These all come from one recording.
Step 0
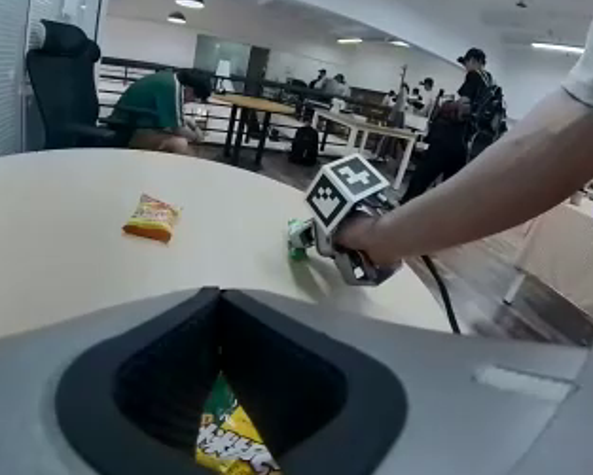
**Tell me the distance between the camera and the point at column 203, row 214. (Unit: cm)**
55 centimetres

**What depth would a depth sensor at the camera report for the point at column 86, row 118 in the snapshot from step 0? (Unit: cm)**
129 centimetres

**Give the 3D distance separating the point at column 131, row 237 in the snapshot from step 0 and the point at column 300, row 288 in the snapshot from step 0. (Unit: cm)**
27 centimetres

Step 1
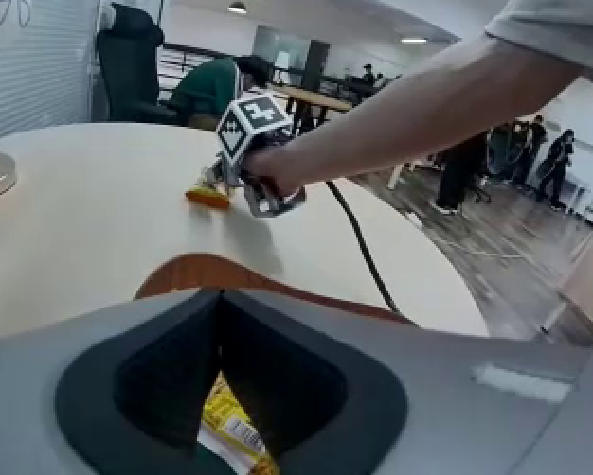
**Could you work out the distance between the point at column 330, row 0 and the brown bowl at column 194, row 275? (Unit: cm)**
440 centimetres

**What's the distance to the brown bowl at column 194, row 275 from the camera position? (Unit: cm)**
25 centimetres

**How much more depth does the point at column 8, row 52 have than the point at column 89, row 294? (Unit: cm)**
12 centimetres

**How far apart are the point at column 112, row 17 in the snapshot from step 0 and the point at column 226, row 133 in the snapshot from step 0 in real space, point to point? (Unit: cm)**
230 centimetres

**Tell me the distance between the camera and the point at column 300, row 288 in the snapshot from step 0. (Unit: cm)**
45 centimetres

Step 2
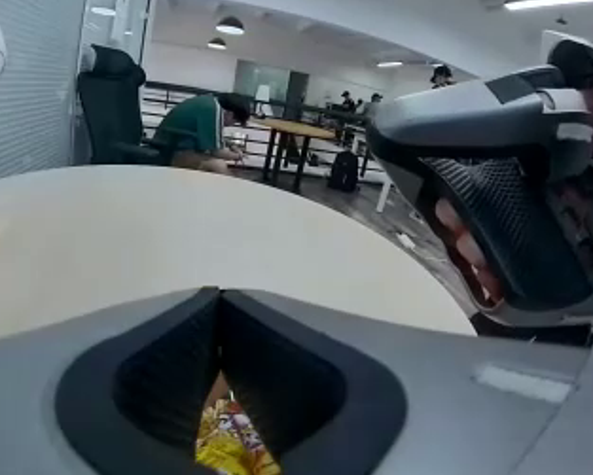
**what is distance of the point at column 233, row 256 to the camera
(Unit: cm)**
50 centimetres

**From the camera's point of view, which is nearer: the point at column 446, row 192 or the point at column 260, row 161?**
The point at column 446, row 192

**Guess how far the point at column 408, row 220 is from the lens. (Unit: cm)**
330 centimetres

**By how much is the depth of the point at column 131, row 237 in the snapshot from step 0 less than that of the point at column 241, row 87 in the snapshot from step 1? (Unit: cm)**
124 centimetres

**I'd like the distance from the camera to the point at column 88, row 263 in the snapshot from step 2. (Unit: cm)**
36 centimetres

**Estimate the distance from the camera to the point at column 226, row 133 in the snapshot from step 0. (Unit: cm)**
330 centimetres

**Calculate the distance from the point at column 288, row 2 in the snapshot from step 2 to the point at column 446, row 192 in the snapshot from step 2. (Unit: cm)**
367 centimetres

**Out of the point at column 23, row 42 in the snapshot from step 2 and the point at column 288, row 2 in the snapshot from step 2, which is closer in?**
The point at column 23, row 42 in the snapshot from step 2

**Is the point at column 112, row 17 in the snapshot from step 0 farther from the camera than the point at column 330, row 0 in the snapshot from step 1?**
No

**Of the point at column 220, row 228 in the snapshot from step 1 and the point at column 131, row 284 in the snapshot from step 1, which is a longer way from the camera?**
The point at column 220, row 228 in the snapshot from step 1

